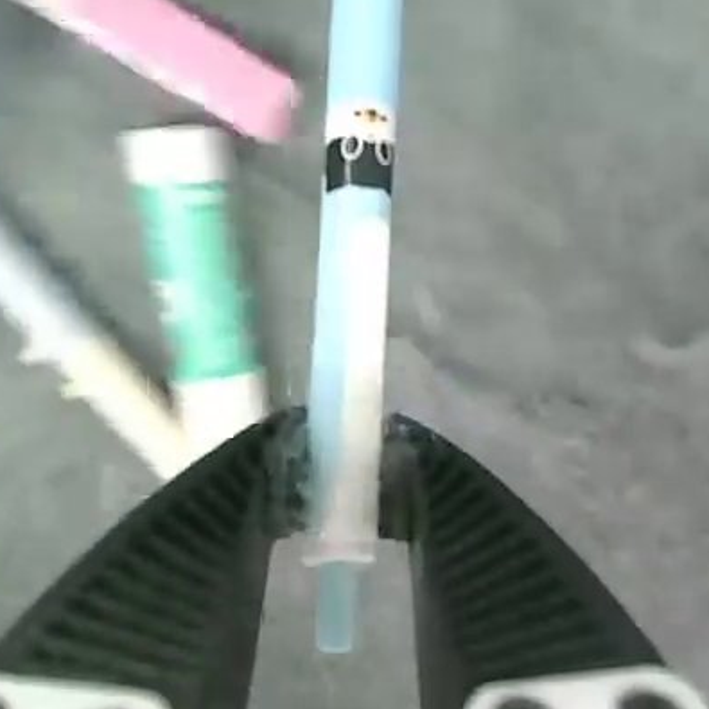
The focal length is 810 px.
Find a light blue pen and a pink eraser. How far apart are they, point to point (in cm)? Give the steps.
Light blue pen: at (361, 183), depth ~ 13.1 cm
Pink eraser: at (155, 36), depth ~ 18.8 cm
Difference across the image ~ 6.6 cm
Depth difference = 18.8 - 13.1 = 5.7 cm
Straight-line distance = sqrt(difference across the image**2 + depth difference**2) = sqrt(6.6**2 + 5.7**2) = 8.7 cm
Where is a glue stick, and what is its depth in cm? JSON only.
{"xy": [200, 284], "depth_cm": 19.6}
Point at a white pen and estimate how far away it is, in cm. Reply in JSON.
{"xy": [17, 284], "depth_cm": 20.3}
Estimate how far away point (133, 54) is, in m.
0.19
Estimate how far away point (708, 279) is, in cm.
21.3
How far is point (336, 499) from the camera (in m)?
0.12
